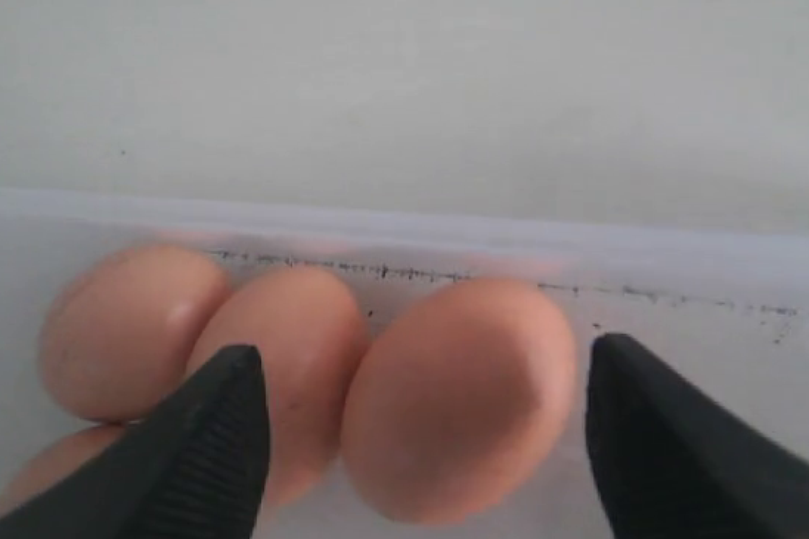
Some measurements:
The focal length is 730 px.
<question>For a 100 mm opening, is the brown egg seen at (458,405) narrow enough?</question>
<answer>yes</answer>
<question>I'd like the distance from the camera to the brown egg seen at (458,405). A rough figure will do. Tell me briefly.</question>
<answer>Approximately 143 mm.</answer>
